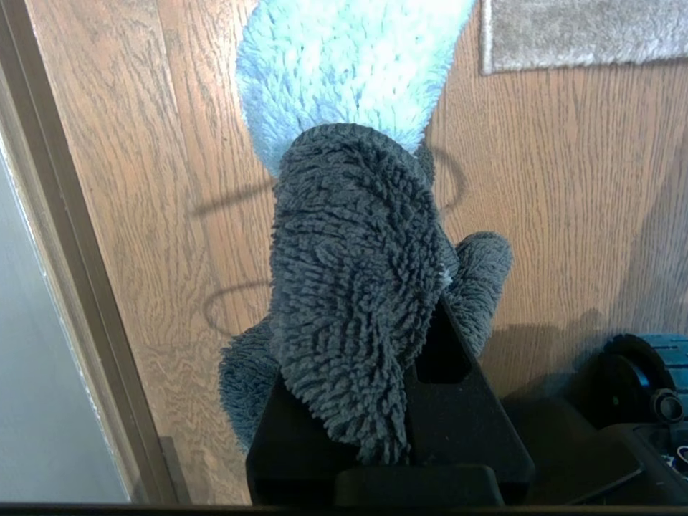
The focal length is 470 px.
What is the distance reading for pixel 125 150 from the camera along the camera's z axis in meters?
0.46

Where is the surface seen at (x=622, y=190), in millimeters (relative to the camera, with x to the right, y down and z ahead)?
(282, -68, 485)

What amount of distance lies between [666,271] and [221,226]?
19.11 inches

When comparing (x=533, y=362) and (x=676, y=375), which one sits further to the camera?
(x=533, y=362)

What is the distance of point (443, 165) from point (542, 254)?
15.0 cm

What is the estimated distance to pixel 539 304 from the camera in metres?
0.54

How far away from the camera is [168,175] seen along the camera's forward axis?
46.7 centimetres

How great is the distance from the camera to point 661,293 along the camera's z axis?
0.53m

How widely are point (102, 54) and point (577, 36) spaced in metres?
0.42

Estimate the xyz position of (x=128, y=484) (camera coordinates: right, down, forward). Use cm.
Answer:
(-25.5, 26.8, 53.7)

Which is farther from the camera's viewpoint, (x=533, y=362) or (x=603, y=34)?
(x=533, y=362)

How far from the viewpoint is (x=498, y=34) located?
1.374 ft

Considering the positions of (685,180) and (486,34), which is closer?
(486,34)

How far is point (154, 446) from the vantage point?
58.8cm

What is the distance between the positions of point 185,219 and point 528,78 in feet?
1.19

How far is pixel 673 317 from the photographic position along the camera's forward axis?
546 mm

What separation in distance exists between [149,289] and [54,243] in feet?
0.38

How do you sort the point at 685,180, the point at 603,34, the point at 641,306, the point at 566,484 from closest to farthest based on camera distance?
the point at 566,484 → the point at 603,34 → the point at 685,180 → the point at 641,306

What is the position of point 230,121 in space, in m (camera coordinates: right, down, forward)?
(-0.110, -0.131, 0.448)

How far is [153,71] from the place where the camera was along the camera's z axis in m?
0.43

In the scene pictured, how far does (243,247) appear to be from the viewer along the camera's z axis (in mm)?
502

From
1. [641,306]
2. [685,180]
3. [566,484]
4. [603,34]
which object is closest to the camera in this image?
[566,484]

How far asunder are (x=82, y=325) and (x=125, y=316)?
0.227 feet
